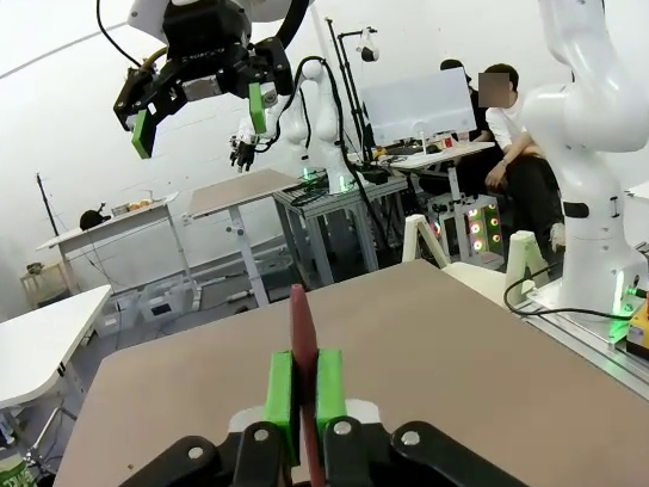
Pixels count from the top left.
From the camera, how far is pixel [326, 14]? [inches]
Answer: 146.1
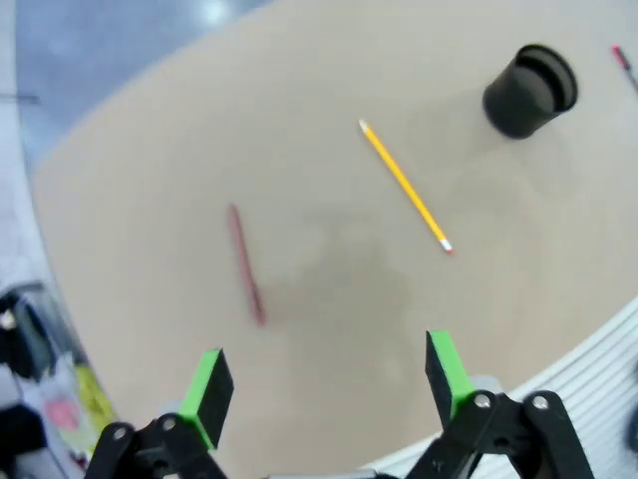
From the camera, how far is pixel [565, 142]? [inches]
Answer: 15.2
